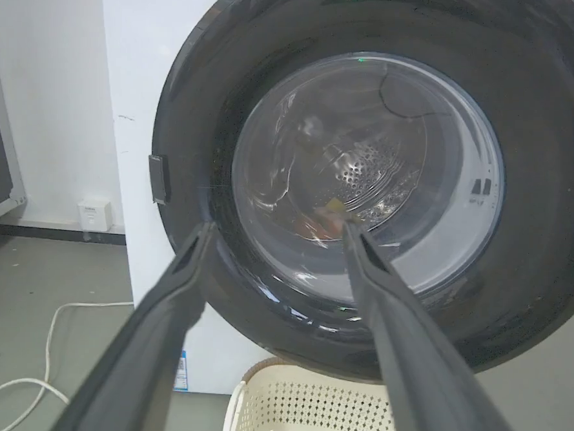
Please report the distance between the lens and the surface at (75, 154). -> Approx. 986 millimeters
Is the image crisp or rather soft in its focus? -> Rather soft
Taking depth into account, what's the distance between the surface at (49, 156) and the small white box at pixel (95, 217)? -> Approx. 240 millimeters
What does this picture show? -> It shows a gripper's two dark fingers in front of a front-loading washing machine with a round, dark-rimmed door.
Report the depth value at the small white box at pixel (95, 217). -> Approx. 1053 millimeters
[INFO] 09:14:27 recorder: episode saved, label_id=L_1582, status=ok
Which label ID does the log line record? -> L_1582
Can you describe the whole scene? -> A white front-loading machine with a large, dark, round door fills much of the view, and a perforated metal drum can be seen through the glass. Two dark gripper fingers reach in from the bottom, with a cream perforated basket below the door. To the left are a pale wall with a dark strip along its base, a small white box and a white cable on a grey-green floor.
